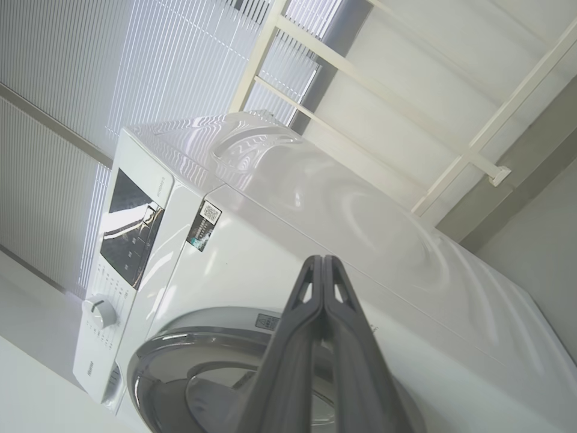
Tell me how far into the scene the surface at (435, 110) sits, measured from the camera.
1057 mm

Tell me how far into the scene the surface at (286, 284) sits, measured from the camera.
342 mm

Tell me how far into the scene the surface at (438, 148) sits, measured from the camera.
1110 mm

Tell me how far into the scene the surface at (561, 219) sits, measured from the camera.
736 mm

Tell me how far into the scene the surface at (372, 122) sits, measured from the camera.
1162 mm

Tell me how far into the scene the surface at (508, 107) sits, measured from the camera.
917 mm

